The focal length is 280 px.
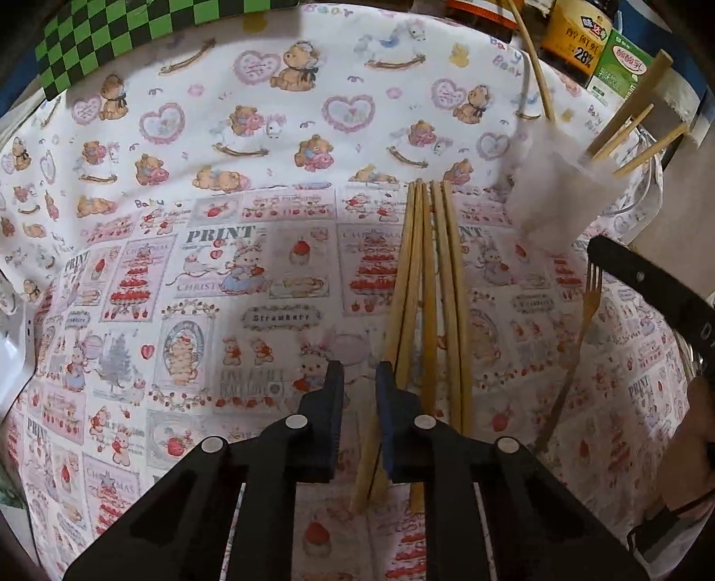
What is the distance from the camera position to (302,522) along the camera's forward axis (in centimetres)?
9.4

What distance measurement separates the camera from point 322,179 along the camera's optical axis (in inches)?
8.17

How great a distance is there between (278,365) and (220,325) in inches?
1.64

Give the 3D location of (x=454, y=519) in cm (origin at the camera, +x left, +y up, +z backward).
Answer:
(-2.0, -4.6, -4.0)

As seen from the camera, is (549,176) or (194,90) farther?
(549,176)

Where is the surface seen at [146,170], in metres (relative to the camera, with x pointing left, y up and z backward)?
(0.160, 0.097, -0.148)

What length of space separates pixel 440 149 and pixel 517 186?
0.08m

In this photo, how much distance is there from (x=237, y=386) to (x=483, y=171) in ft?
0.86

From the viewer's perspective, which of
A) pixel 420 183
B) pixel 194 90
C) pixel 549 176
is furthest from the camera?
pixel 420 183

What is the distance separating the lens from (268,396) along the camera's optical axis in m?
0.12

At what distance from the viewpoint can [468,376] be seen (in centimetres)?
13.6

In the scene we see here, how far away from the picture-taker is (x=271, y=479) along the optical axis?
5.1cm

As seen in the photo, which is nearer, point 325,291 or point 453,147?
point 325,291

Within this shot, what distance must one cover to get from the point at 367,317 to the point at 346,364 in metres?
0.03

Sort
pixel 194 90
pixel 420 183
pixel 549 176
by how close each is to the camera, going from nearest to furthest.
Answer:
pixel 194 90, pixel 549 176, pixel 420 183

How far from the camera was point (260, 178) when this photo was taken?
0.633 ft

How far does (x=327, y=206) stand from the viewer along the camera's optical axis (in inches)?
7.68

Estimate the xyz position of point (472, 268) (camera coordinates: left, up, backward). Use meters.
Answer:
(-0.081, 0.021, -0.180)

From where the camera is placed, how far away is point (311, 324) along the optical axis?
14.7 centimetres

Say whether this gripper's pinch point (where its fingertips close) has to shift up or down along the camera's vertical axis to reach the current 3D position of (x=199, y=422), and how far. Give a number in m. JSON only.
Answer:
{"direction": "down", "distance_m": 0.028}

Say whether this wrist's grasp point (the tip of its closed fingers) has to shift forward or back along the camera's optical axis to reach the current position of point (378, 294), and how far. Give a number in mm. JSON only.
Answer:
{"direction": "forward", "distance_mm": 30}

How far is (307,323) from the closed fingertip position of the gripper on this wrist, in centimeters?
3.7

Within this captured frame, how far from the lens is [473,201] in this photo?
0.22 metres

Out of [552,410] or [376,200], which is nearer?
[552,410]

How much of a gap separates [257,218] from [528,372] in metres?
0.21

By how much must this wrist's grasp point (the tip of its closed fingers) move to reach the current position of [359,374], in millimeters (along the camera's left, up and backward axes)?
(-2, -4, -4)

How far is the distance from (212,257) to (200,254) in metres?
0.01
